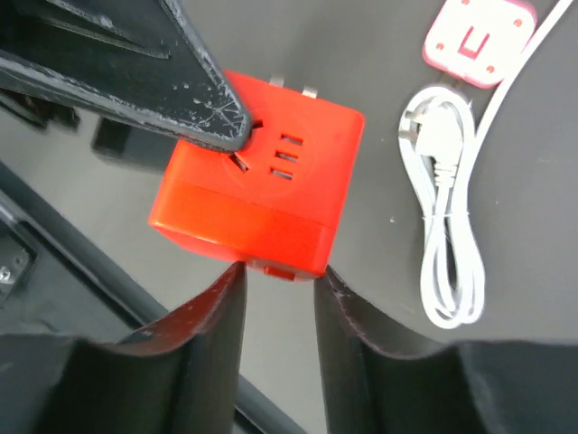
Operator: How far from the camera would you say the spot at (427, 66) is?
A: 209.1 centimeters B: 54.5 centimeters C: 27.8 centimeters D: 106.7 centimeters
Robot: C: 27.8 centimeters
Operator: Say the depth of the spot at (405, 249).
A: 52.0 centimeters B: 28.8 centimeters C: 16.0 centimeters D: 8.8 centimeters
Robot: B: 28.8 centimeters
Operator: Could you estimate how far the spot at (459, 315) is from the camera?
A: 14.1 centimeters B: 24.9 centimeters
Robot: B: 24.9 centimeters
Operator: does the camera sit more than 40 centimeters from the spot at (549, 313)
A: Yes B: No
Robot: B: No
Operator: Answer this for the image: the spot at (245, 60) closer to the camera than the spot at (539, 29)?
A: Yes B: No
Robot: B: No
Operator: Say the depth of the spot at (24, 79).
A: 4.7 centimeters B: 2.4 centimeters C: 9.3 centimeters D: 18.4 centimeters
Robot: C: 9.3 centimeters
Operator: I need the actual distance from the spot at (539, 29) to the spot at (459, 315), not the on-screen one.
A: 13.9 centimeters B: 21.4 centimeters C: 9.1 centimeters
Robot: B: 21.4 centimeters
